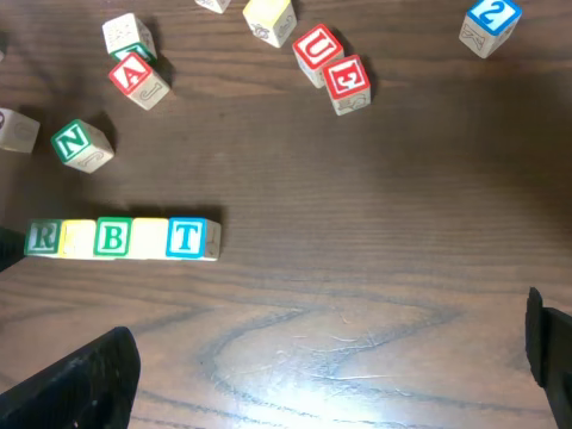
If you want to line up with the cube located at (81, 143), is it a left or a right move? Answer: Left, that's it.
What is the Euclidean distance from the gripper fingertips to the pale block located at (7, 130)? Answer: 14.6 inches away.
How far in front of the tool tip does the cube located at (81, 143) sit along the gripper's pointing direction, ignoring sideways offset? Answer: About 9.2 inches.
